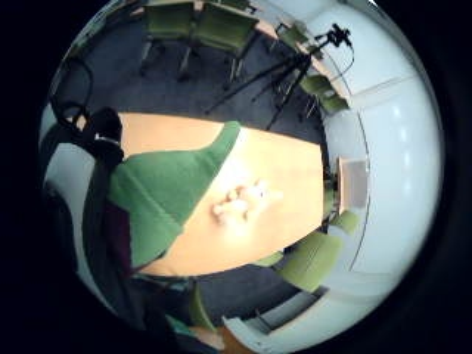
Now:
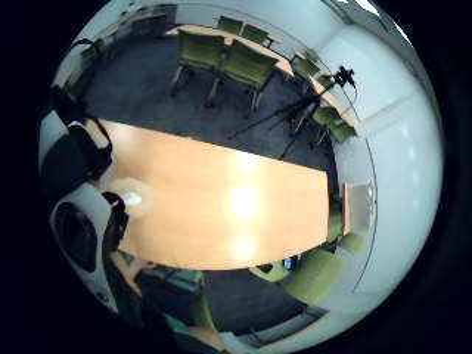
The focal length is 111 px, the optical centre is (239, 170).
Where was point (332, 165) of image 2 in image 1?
[322, 139]
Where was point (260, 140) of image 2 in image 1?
[242, 113]
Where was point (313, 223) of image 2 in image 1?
[308, 206]
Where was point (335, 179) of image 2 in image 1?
[325, 153]
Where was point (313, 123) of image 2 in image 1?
[301, 92]
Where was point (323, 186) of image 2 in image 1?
[318, 163]
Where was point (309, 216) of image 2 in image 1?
[303, 198]
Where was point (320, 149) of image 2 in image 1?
[310, 122]
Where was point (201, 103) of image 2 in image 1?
[174, 79]
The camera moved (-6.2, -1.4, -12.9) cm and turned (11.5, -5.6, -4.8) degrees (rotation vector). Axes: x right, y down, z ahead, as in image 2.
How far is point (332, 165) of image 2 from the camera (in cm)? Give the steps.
In image 1: (322, 139)
Lens distortion: too large to triangulate
Depth by eye: about 202.8 cm
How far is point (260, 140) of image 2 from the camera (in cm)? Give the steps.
In image 1: (242, 113)
Lens distortion: small
Without the rotation = (242, 113) rotated by (-11.5, 5.6, 4.8) degrees = (256, 139)
Disparity in x = 256 - 260 = -4 px, too small to triangulate
Depth by eye: about 141.9 cm
